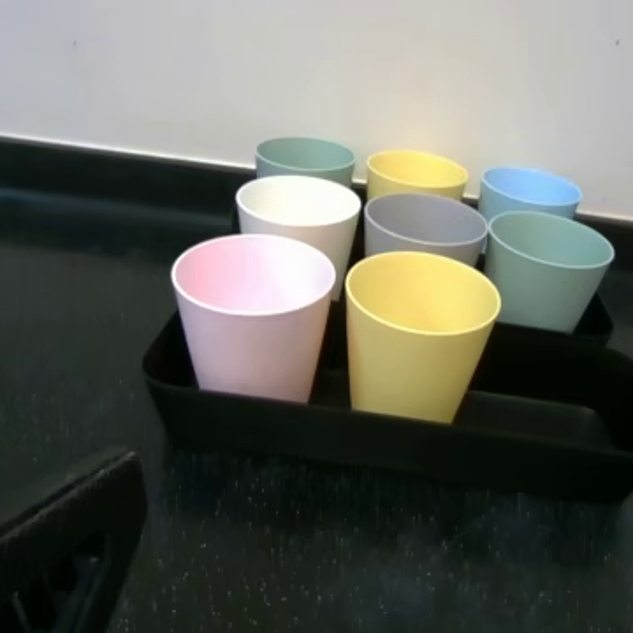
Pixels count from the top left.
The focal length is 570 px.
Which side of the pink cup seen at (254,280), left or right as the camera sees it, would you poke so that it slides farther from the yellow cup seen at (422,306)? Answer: Right
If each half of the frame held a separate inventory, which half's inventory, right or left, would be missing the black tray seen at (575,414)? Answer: Left
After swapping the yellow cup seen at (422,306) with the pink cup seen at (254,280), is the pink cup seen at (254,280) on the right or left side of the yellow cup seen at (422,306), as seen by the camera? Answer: Right
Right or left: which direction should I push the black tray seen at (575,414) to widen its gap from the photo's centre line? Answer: Right
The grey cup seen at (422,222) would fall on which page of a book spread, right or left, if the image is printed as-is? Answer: Right
